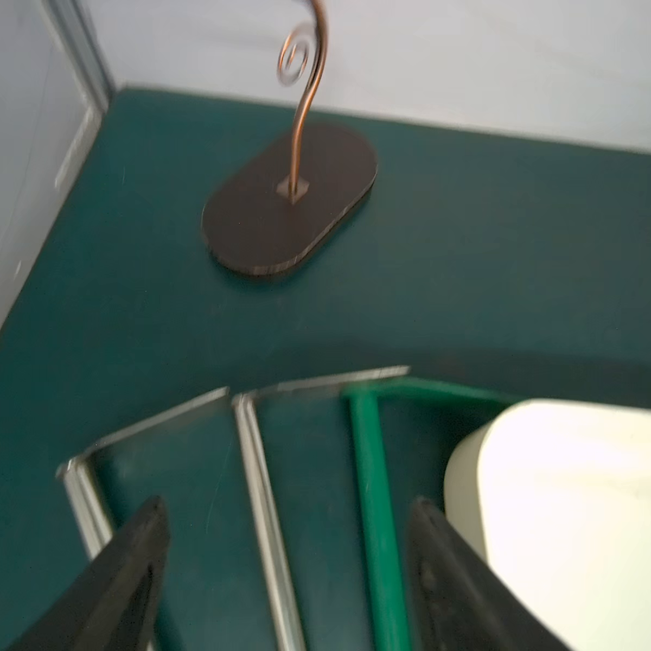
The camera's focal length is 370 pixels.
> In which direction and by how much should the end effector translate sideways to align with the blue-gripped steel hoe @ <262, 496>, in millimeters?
Left by 17 mm
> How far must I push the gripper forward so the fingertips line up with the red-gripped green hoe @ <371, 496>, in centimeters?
About 11.5 cm
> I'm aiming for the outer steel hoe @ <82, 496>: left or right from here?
Left
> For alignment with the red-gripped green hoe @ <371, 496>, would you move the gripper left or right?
Right
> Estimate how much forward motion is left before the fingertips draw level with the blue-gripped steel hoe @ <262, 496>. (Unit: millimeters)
About 116 mm
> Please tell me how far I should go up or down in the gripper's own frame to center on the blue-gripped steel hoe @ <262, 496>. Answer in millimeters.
Down by 137 mm
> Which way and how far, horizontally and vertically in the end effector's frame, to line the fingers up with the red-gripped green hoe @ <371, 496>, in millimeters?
Right by 61 mm; down by 136 mm
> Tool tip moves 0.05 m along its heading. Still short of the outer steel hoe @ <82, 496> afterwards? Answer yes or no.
Yes
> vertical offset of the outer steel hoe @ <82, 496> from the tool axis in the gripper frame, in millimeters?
Down by 134 mm
